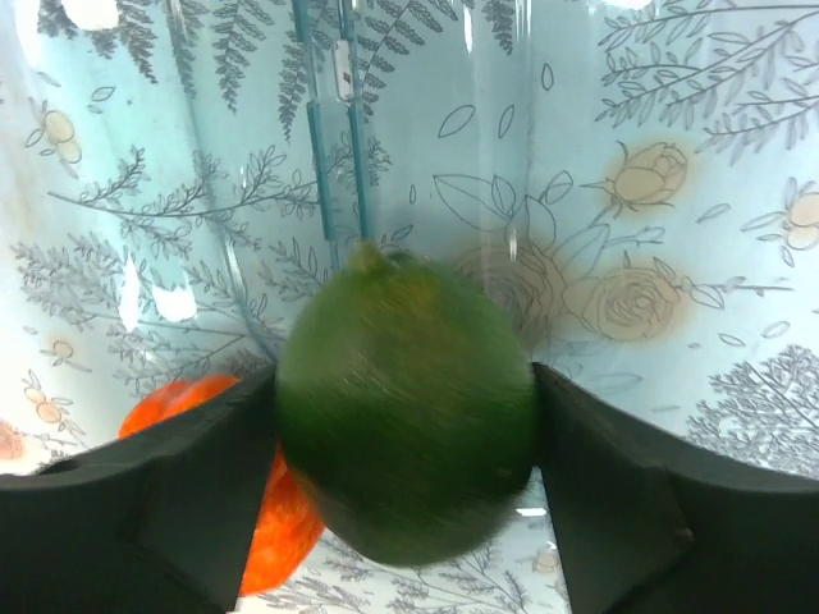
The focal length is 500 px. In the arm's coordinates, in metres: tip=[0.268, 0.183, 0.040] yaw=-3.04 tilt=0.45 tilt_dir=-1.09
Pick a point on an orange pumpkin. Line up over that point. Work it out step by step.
Orange pumpkin: at (288, 525)
Where the gripper would land: (405, 377)
Offset right in the image: about -0.033 m
Offset up in the image: about -0.046 m
Image right, in the arm's axes = (cos(yaw), sin(yaw)) = (cos(-3.04), sin(-3.04)) = (-0.995, -0.101)
Image up, in the arm's axes = (-sin(yaw), cos(yaw)) = (0.101, -0.995)
Move = offset right * image right + offset up * image up = -0.033 * (-0.995, -0.101) + (-0.046) * (0.101, -0.995) = (0.028, 0.049) m
Target = tip + move = (0.268, 0.183) + (0.028, 0.049) = (0.296, 0.232) m
Distance to move = sqrt(0.028^2 + 0.049^2) = 0.056 m
Already lined up (within 0.02 m)? 0.056 >= 0.02, so no
